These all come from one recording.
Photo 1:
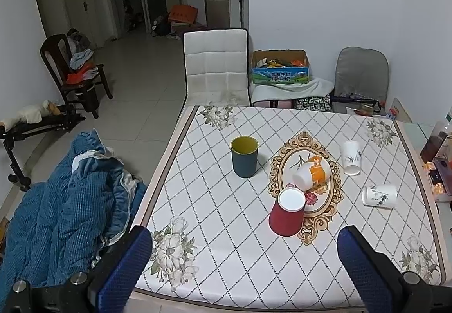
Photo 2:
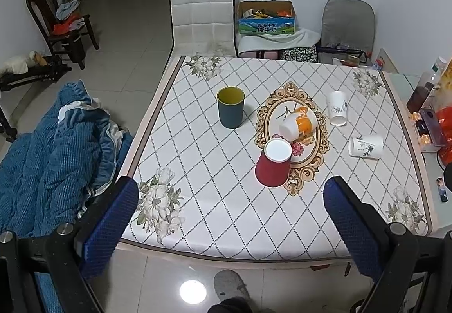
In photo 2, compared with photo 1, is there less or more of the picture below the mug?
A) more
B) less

A

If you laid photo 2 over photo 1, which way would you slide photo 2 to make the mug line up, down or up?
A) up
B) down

B

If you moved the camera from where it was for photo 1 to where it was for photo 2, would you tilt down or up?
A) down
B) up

A

